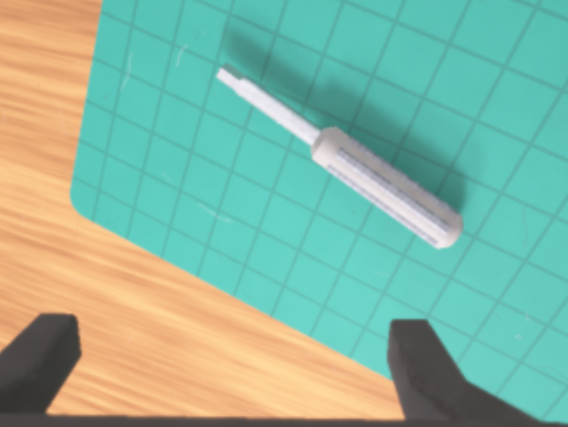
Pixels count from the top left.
Seen from the camera, the screwdriver located at (358,166) lies at a depth of 20.5 cm.
Between the surface at (82,359) and the surface at (128,175), the one closer to the camera is the surface at (128,175).
From the viewpoint of this photo, the surface at (53,27) is 24.8 cm away.
In the real scene, the surface at (337,291) and the screwdriver located at (358,166) are separated by 6.9 cm, point to point.
The camera sees the surface at (173,286) at a depth of 28.0 cm.
Measured from the camera, the surface at (337,291) is 24.8 cm away.
From the lens, the surface at (182,171) is about 25.3 cm away.
